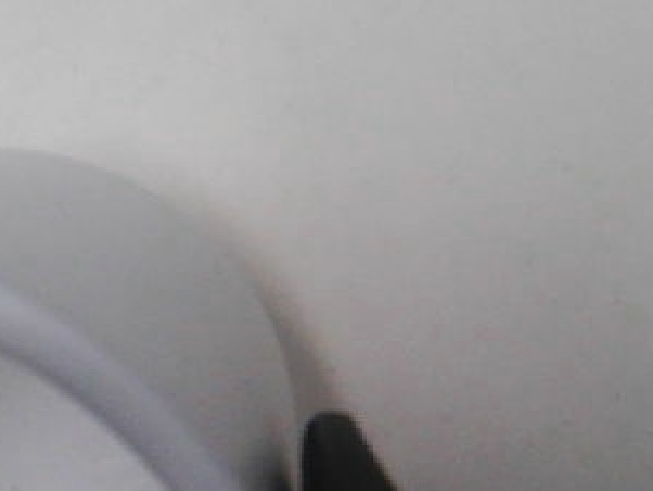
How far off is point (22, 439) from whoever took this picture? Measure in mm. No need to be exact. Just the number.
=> 184
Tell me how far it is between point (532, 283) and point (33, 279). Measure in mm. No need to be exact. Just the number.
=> 121
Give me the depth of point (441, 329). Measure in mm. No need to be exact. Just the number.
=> 201
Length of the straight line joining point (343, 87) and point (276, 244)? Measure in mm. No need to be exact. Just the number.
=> 32
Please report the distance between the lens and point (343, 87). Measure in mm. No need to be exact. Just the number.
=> 201
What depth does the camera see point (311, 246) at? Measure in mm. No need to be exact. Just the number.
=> 198
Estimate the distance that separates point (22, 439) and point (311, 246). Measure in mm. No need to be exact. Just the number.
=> 62
